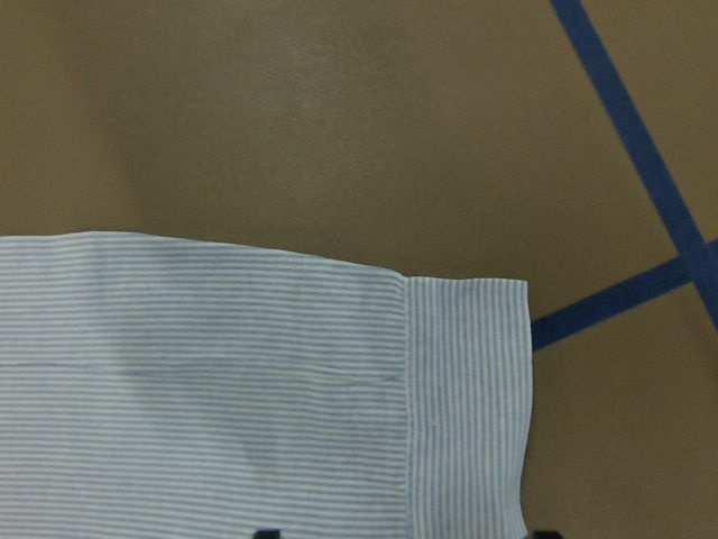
**Question:** Taking depth into account, what's the distance between the surface at [141, 449] and the surface at [498, 144]? Answer in metres. Just the number.
**Answer:** 0.175

**Question:** distance camera the surface at [498, 144]
Answer in metres. Just the number.
**Answer:** 0.194

**Question:** What distance is the surface at [126, 429] from the camera at? Answer in metres. Just the number.
**Answer:** 0.193

**Question:** Estimate how far from the lens the surface at [410, 270] is. Answer in metres. Just the number.
**Answer:** 0.194

**Question:** In the actual world, the surface at [227, 290] is how far from the surface at [635, 286]? Answer in metres. Just the number.
**Answer:** 0.149

